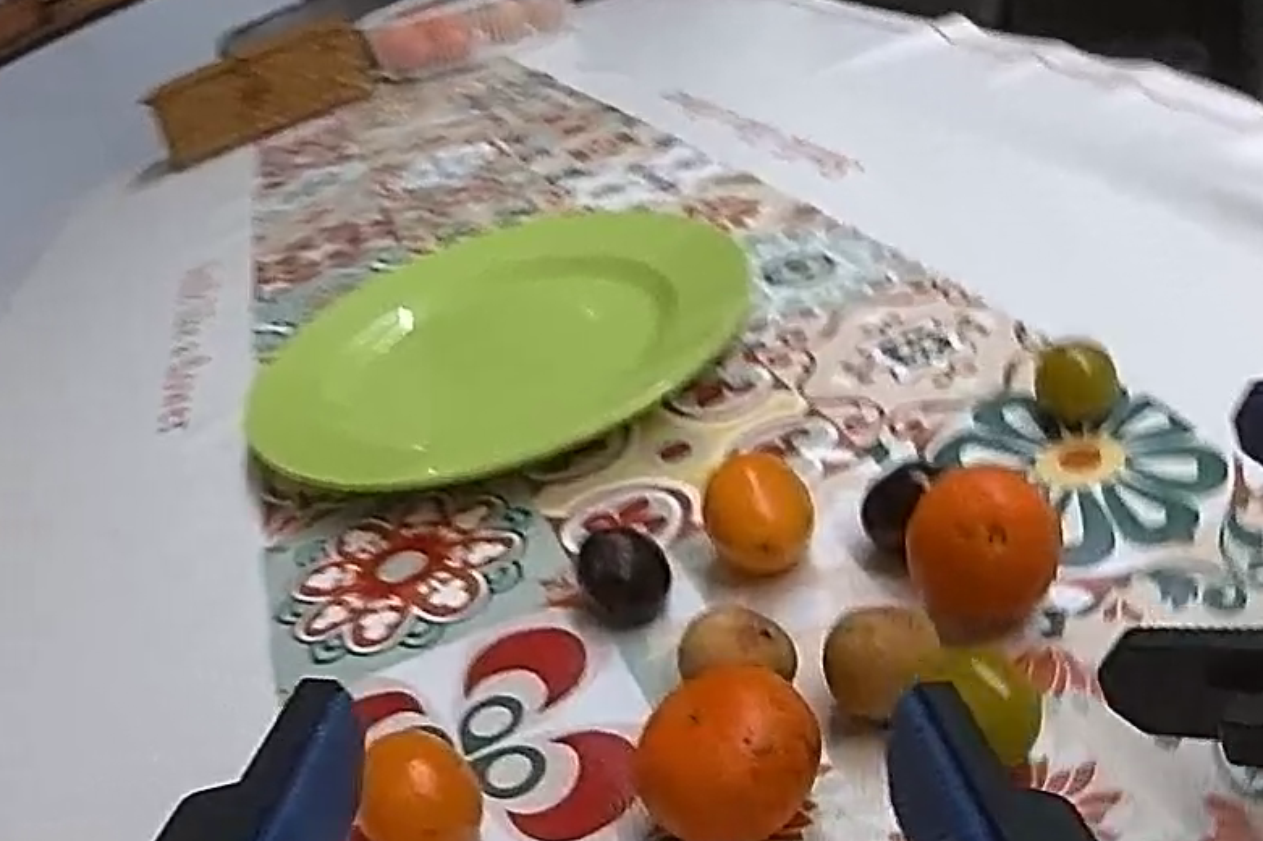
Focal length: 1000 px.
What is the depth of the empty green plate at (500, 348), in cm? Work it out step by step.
Actual size ~ 21.7 cm
Edge pixels: (245, 427), (754, 277)
Size in pixels = sqrt((754 - 245)**2 + (427 - 277)**2) = 531 px
Distance from the camera = focal length * actual size / size in pixels = 1000 * 21.7 / 531 = 40.9 cm
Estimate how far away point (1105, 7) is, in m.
2.11
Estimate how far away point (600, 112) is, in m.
0.74
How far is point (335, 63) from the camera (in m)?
1.04
